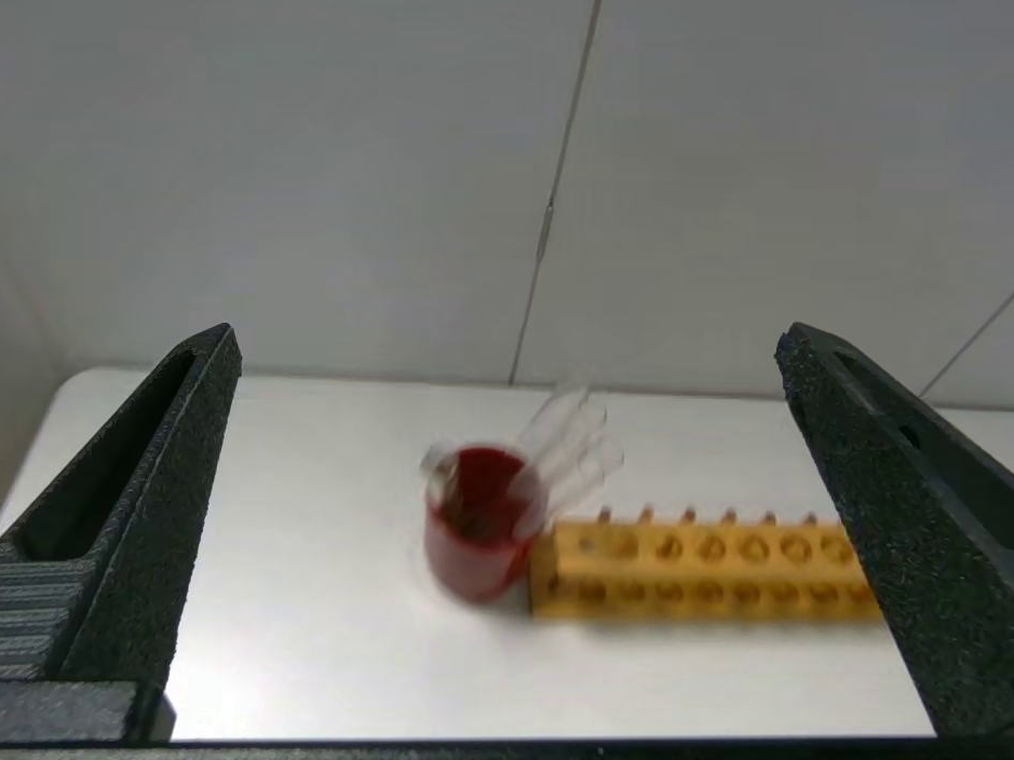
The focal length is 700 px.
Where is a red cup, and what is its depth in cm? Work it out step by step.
Pixel: (486, 524)
Edge pixels: (451, 591), (509, 451)
Span in pixels = √((509 - 451)² + (591 - 451)²) = 152 px
Physical span ≈ 11.0 cm
Distance = focal length · physical span / span in pixels = 700 · 11.0 / 152 = 50.7 cm
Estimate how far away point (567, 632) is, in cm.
49.6
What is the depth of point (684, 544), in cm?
44.9
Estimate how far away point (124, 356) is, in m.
0.623
